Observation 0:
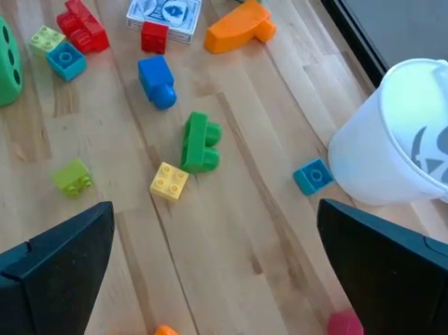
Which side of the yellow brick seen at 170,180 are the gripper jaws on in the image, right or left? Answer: Right.
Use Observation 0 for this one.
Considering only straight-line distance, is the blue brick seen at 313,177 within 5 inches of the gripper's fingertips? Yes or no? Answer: No.
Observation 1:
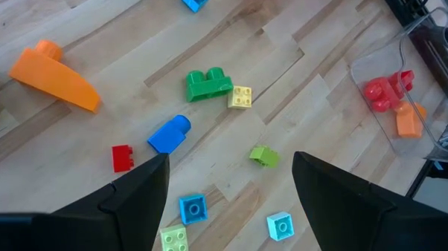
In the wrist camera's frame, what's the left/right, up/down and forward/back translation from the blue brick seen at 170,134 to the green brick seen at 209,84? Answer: Right by 2.0 inches / up by 2.7 inches / forward by 1.1 inches.
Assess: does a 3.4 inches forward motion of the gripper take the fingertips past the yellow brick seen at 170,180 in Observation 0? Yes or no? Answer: No.
